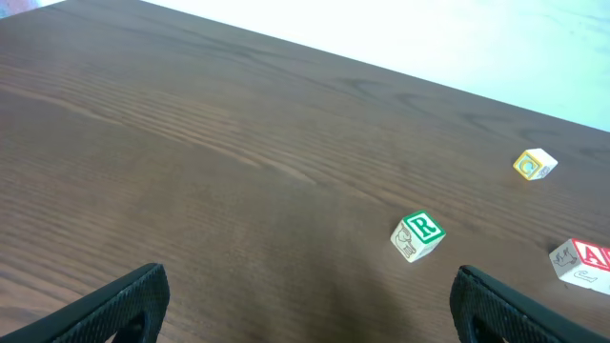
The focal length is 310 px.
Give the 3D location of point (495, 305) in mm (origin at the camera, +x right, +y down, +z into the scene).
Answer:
(45, 32, 74)

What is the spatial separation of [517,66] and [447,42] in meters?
0.131

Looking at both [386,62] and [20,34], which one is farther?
[386,62]

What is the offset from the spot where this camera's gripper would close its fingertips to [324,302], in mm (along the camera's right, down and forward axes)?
(14, 68, 144)

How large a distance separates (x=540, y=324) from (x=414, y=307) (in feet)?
0.685

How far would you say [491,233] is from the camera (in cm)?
32.3

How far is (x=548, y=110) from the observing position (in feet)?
1.891

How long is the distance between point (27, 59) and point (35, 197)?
253 mm

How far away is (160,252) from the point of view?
0.799ft

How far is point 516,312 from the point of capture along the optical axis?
0.067 metres

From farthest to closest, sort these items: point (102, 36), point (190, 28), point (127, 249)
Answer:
point (190, 28) → point (102, 36) → point (127, 249)

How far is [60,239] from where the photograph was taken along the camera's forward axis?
23.5 cm

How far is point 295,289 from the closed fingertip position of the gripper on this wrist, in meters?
0.160

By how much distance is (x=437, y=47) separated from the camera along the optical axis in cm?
54.9

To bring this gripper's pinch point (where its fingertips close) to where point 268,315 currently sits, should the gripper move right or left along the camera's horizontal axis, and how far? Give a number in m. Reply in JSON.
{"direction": "left", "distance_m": 0.028}

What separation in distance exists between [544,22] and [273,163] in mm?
506

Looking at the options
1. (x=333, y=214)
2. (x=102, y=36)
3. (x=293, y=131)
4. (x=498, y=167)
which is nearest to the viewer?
(x=333, y=214)

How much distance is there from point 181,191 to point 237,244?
79 mm

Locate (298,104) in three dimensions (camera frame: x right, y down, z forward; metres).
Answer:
(-0.012, -0.095, 0.435)

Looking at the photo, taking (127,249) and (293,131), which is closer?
(127,249)

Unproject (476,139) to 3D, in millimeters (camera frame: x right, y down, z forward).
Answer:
(250, -48, 456)

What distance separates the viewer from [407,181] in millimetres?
359

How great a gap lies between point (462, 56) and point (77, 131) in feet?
1.933

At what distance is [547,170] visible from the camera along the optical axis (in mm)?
398

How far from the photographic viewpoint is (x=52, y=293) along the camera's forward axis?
207 millimetres

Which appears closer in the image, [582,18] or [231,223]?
[231,223]

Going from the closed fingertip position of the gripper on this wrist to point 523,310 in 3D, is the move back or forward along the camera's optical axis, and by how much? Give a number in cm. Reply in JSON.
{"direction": "back", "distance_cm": 2.9}
